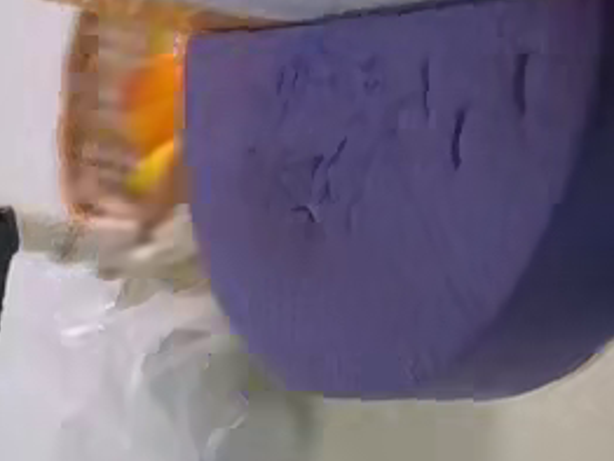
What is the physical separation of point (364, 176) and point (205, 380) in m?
0.345

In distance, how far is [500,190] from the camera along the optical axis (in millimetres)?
82

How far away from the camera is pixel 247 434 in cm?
42.5

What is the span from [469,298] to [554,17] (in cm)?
2.7

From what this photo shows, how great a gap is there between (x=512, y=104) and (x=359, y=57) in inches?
0.98

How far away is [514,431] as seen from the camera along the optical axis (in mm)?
323

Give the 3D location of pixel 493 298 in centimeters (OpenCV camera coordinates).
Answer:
(1.7, 0.6, 8.6)

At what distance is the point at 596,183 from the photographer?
7.9cm

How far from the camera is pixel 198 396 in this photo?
0.434 metres

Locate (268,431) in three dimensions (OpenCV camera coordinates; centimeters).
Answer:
(-1.8, 9.2, 42.7)

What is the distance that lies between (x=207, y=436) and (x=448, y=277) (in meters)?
0.355

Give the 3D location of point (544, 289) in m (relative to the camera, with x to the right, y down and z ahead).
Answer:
(0.021, 0.005, 0.085)

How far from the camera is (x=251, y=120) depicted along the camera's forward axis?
12.5 centimetres

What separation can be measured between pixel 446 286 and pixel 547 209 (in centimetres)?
1.6

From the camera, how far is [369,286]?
0.102m

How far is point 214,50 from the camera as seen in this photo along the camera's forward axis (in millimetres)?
136

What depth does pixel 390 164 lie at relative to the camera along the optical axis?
9.6 centimetres
